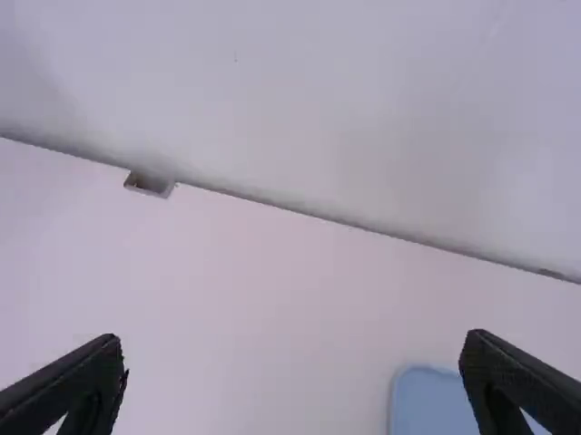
The estimated depth of the spot at (410, 181) from the camera is 0.422 m.
The distance between the lens and the spot at (326, 101) is 0.360 m.
The camera is separated from the spot at (100, 378) by 0.084 m.
Of the spot at (536, 198) and the spot at (464, 223), the more remote from the camera is the spot at (464, 223).
